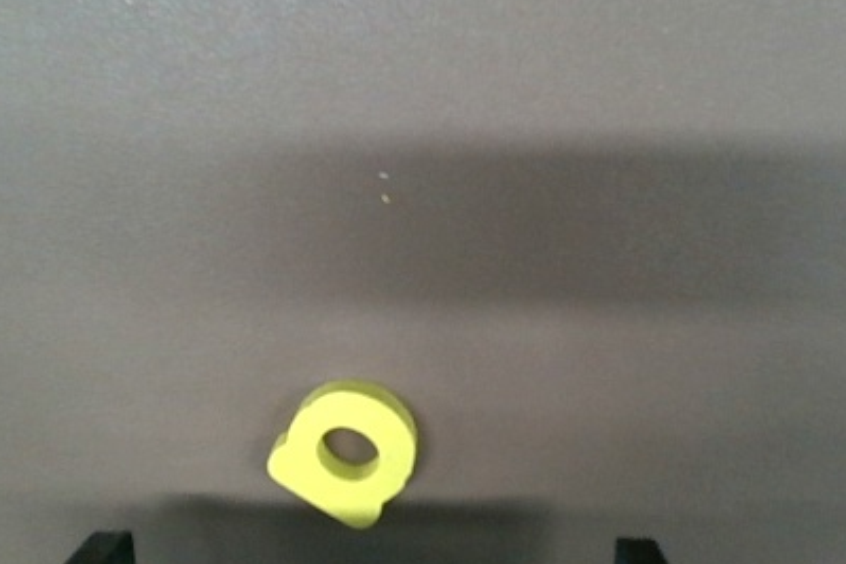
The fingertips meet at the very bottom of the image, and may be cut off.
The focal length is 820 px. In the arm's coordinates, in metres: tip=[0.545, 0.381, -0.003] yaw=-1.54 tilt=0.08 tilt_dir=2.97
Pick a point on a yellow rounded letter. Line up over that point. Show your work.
Yellow rounded letter: pixel (310, 467)
Where the gripper would land: (382, 549)
Gap right in the image ~ -0.012 m
Gap up in the image ~ 0.022 m
Image right, in the arm's axes = (cos(yaw), sin(yaw)) = (cos(-1.54), sin(-1.54)) = (0.031, -1.000)
Image up, in the arm's axes = (-sin(yaw), cos(yaw)) = (1.000, 0.031)
Move = gap right * image right + gap up * image up = -0.012 * (0.031, -1.000) + 0.022 * (1.000, 0.031) = (0.022, 0.013) m
New position = tip + move = (0.545, 0.381) + (0.022, 0.013) = (0.567, 0.394) m
Length of the move = sqrt(0.022**2 + 0.013**2) = 0.026 m
Lined up already (within 0.02 m)? 0.026 >= 0.02, so no
